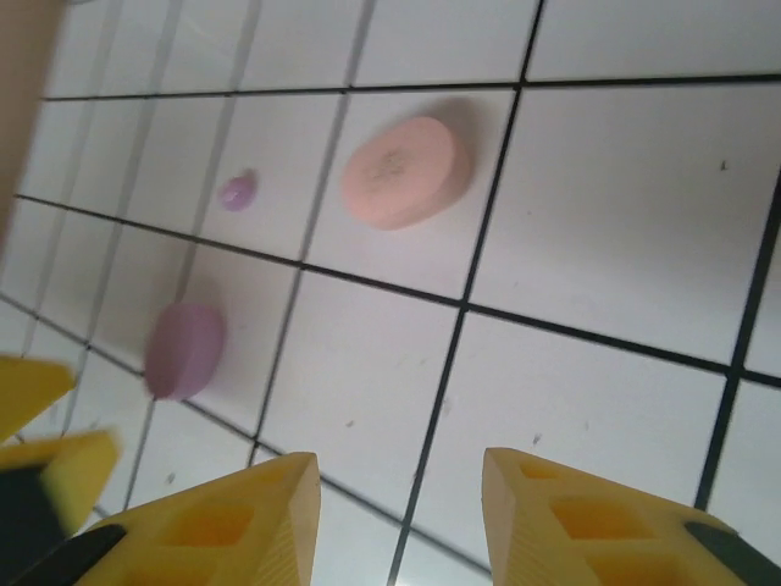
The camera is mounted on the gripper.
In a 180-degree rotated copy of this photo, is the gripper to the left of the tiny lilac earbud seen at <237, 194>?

yes

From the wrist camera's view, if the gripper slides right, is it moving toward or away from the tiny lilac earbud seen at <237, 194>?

away from

